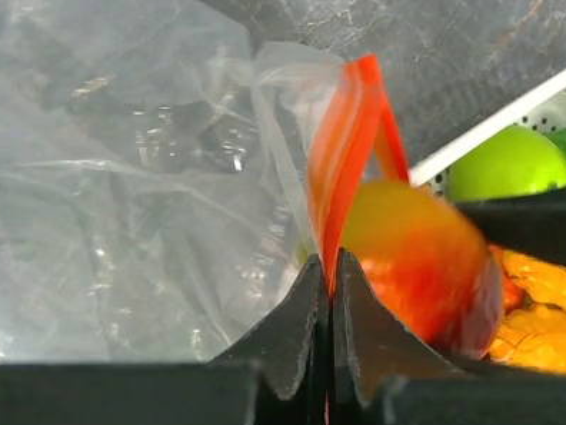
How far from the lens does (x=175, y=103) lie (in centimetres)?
34.4

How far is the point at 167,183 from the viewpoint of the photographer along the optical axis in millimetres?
346

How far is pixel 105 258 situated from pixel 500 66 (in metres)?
0.321

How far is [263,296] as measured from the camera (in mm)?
367

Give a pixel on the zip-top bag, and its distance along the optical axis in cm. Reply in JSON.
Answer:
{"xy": [57, 138], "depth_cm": 32.4}

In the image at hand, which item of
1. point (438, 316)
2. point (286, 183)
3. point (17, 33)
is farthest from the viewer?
point (286, 183)

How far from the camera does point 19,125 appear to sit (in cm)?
31.7

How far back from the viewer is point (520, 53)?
43.0 cm

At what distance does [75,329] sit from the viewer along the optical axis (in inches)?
13.13

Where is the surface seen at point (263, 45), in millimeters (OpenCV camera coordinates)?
(-12, -107, 360)

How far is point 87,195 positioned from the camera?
0.331 metres

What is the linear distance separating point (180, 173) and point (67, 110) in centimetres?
7.1

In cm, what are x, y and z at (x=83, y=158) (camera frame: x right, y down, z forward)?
(-11.2, -3.1, 32.9)

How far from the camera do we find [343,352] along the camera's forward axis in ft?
0.283

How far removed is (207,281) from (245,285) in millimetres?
24

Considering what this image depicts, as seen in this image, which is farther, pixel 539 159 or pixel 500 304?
pixel 539 159

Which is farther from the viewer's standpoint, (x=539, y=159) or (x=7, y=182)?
(x=539, y=159)

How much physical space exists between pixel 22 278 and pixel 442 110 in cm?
29.7
